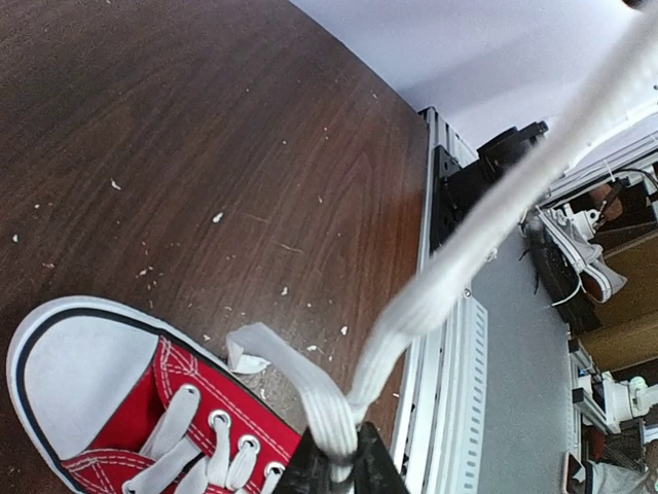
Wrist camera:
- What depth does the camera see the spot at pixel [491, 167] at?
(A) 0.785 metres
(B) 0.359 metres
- (B)
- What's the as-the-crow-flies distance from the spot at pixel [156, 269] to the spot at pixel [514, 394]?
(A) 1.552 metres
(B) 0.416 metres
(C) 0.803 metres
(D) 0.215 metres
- (B)
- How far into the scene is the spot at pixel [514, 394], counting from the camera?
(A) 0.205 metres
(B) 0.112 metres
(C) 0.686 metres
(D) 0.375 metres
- (D)
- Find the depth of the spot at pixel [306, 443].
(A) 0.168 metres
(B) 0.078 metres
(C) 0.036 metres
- (B)
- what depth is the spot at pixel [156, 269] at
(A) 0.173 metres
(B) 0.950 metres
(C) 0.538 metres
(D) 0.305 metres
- (A)
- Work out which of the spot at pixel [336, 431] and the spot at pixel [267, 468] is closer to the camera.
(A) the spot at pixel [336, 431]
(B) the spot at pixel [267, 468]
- (A)
